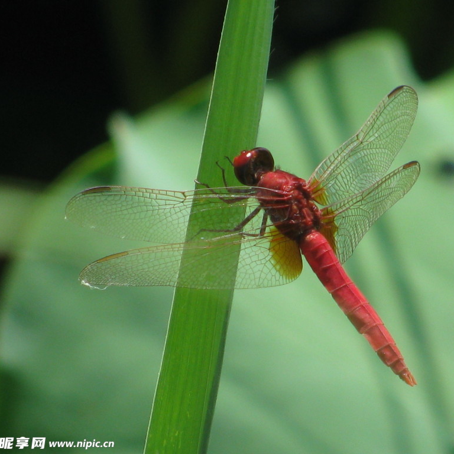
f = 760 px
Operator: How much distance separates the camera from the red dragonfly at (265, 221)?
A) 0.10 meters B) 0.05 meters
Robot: A)
